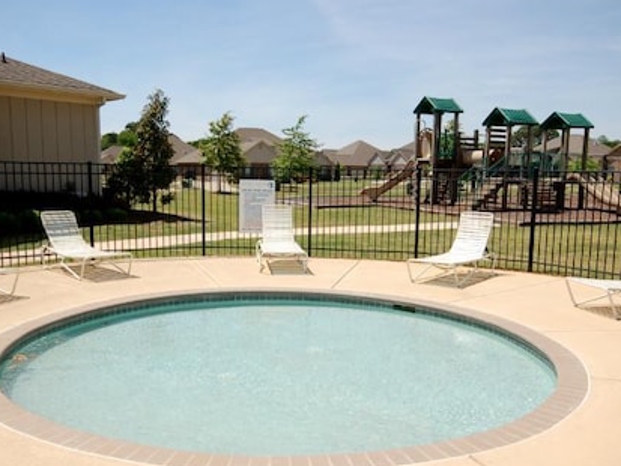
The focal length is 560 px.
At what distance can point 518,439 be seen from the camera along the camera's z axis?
12.4 feet

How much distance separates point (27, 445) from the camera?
3.51m

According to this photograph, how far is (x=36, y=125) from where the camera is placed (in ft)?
59.9

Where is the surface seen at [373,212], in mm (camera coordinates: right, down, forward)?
(2736, -857, 24395)

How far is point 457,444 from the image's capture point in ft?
12.1

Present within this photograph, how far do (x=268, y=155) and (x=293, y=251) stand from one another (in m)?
59.1

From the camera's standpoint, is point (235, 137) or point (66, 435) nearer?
point (66, 435)

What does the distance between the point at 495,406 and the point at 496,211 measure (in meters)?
19.8

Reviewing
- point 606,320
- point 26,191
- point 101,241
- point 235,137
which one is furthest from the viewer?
point 235,137

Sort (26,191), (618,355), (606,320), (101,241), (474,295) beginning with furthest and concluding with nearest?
(26,191) > (101,241) > (474,295) > (606,320) > (618,355)

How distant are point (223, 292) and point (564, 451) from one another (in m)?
5.67

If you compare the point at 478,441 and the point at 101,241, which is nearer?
the point at 478,441

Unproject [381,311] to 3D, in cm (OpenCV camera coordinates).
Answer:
(103, 116, 810)

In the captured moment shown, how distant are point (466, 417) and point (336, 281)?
4.53m

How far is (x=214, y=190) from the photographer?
45989mm

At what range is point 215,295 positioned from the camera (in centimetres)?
839

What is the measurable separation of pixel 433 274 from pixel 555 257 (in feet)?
13.4

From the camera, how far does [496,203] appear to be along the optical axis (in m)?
26.0

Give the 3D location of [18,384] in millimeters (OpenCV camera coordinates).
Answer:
(-2795, 1449, 5197)

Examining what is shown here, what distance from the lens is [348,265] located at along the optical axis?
10.9 meters

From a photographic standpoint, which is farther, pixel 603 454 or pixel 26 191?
pixel 26 191

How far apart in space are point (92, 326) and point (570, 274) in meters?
8.12

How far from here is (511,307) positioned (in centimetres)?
765
